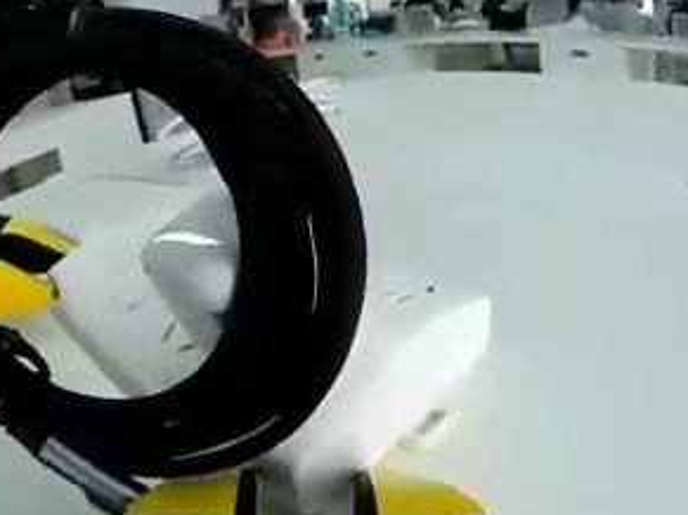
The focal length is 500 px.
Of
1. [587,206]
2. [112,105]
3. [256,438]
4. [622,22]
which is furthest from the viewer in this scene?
[622,22]

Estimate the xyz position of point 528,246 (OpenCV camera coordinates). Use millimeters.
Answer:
(97, -5, 250)

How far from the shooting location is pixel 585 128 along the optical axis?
47.7 centimetres

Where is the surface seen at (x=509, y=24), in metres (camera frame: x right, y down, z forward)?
(1.051, -1.440, 2.755)

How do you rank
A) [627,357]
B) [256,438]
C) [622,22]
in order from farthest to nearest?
[622,22], [627,357], [256,438]

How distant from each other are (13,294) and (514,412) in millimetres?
224

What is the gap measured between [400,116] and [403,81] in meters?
0.312

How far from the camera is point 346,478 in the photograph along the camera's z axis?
119 mm

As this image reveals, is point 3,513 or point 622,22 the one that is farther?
point 622,22

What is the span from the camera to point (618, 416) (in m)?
0.135

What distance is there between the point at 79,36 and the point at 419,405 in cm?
12.6

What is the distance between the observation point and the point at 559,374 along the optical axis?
0.159m

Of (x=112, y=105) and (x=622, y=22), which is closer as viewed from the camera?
(x=112, y=105)

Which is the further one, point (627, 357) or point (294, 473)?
point (627, 357)

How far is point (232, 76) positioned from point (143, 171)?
485 mm

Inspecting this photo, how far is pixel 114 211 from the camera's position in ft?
1.340

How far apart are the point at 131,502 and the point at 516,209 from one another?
273mm

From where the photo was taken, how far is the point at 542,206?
0.299m

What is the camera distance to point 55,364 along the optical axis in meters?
0.193

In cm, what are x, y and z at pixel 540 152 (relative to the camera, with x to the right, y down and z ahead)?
(17.2, -9.1, 40.6)

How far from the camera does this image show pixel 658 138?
43.3cm

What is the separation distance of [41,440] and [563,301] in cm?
19.5

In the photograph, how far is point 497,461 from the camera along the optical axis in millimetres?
129
